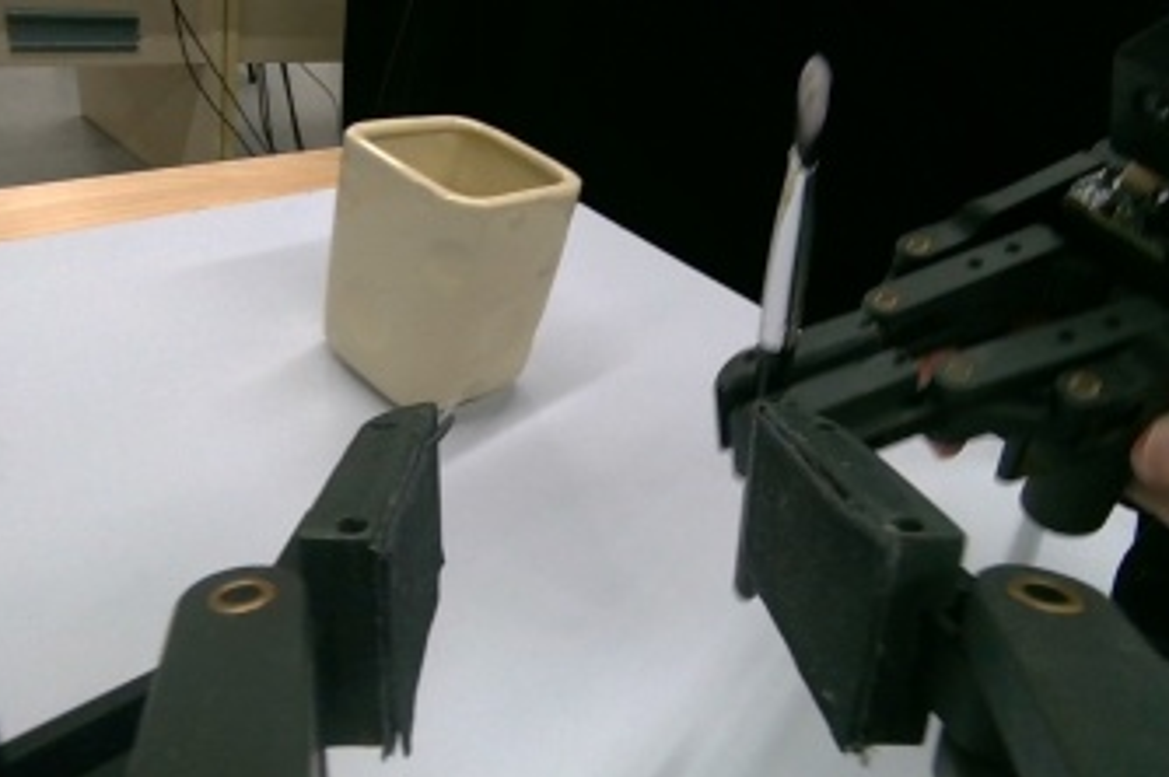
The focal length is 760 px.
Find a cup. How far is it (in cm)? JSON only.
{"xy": [460, 201], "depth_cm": 27.5}
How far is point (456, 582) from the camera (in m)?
0.276
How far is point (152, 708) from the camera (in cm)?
5.5
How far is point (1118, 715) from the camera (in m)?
0.053
